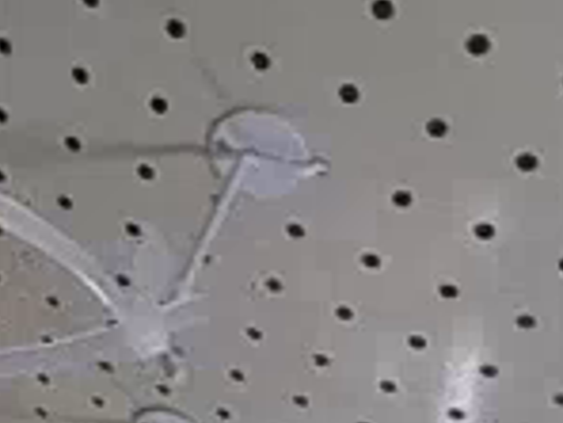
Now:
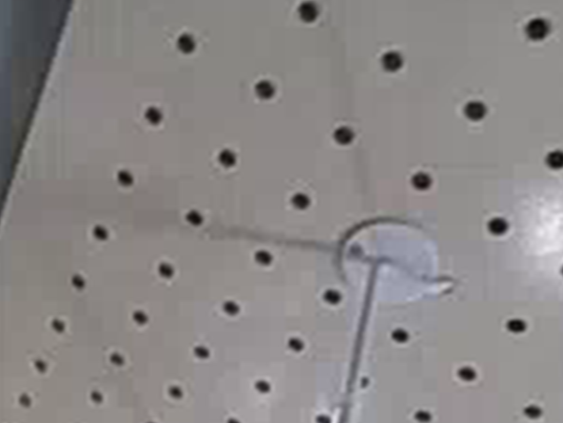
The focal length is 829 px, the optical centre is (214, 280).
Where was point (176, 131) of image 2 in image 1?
[27, 57]
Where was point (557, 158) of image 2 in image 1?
[381, 8]
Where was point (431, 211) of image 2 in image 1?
[279, 91]
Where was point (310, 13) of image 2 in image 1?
out of view
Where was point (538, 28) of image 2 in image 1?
out of view
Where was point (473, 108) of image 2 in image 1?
out of view
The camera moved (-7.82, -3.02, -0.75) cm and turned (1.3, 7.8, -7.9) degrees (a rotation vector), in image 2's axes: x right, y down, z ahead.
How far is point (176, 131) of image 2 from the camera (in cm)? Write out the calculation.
Match in image 1: (27, 57)
Lens distortion: small
Corrected for the turn = (27, 57) rotated by (-1.3, -7.8, 7.9) degrees = (-61, 37)
Disparity in x = -61 - 176 = -237 px
Pixels from centre = -61 - 214 = -275 px
Depth = (focal length · move right - pixels from centre · move ahead) / disparity = (829 · (-7.82) - (-275) · (-0.75)) / (-237) = (-6482.78 - 206.25) / (-237) = -6689.03 / (-237) = 28.2 cm
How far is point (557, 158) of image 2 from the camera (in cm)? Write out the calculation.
Match in image 1: (381, 8)
Lens distortion: small
Corrected for the turn = (381, 8) rotated by (-1.3, -7.8, 7.9) degrees = (299, 51)
Disparity in x = 299 - 557 = -258 px
Pixels from centre = 299 - 214 = 85 px
Depth = (focal length · move right - pixels from centre · move ahead) / disparity = (829 · (-7.82) - 85 · (-0.75)) / (-258) = (-6482.78 - (-63.75)) / (-258) = -6419.03 / (-258) = 24.9 cm
